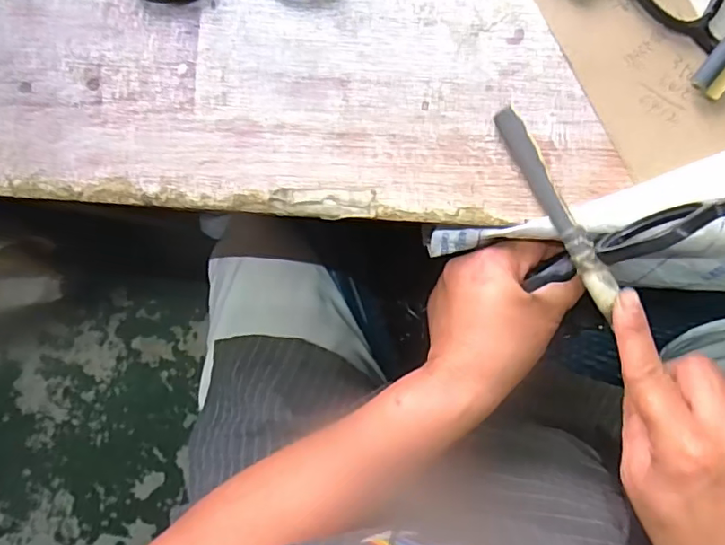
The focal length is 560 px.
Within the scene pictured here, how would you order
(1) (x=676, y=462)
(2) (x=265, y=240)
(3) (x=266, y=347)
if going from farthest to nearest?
1. (2) (x=265, y=240)
2. (3) (x=266, y=347)
3. (1) (x=676, y=462)

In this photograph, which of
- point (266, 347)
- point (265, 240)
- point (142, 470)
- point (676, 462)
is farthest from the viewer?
point (142, 470)

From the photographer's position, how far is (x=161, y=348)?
3.493ft

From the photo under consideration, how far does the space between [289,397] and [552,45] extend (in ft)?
0.998

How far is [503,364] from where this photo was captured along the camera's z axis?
0.949ft

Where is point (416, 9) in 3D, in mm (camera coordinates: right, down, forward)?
(30, -142, 302)

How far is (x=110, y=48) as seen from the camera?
318 millimetres

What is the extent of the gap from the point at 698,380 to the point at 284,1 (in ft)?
0.945

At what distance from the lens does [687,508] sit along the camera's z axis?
0.231 metres

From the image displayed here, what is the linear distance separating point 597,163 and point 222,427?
33.8cm

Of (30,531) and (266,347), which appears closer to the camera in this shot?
(266,347)

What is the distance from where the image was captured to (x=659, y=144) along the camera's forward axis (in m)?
0.287

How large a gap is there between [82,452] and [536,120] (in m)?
1.073

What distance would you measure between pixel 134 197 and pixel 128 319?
0.839 m

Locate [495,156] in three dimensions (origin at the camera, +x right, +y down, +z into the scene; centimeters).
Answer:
(7.2, -6.2, 29.6)

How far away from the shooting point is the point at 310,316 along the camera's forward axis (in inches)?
20.30

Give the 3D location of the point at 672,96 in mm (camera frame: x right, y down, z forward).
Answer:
(165, -94, 287)

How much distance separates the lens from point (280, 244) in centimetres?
57.7

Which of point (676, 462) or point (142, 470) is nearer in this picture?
point (676, 462)

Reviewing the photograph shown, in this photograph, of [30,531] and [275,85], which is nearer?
[275,85]

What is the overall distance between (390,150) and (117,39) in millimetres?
161

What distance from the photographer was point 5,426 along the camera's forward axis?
1.092 metres

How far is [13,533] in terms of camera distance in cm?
107.9
